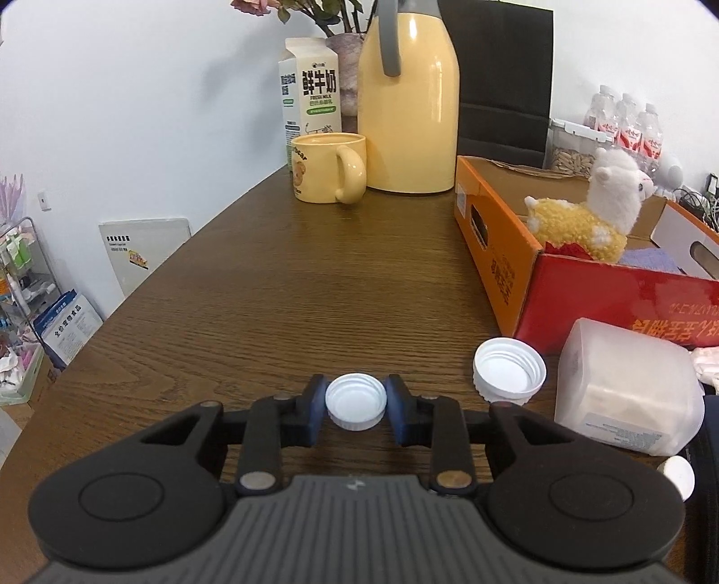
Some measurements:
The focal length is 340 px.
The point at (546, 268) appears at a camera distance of 6 in.
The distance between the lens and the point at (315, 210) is 15 in.
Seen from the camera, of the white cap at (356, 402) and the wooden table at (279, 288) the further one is the wooden table.
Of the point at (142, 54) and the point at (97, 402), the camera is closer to the point at (97, 402).
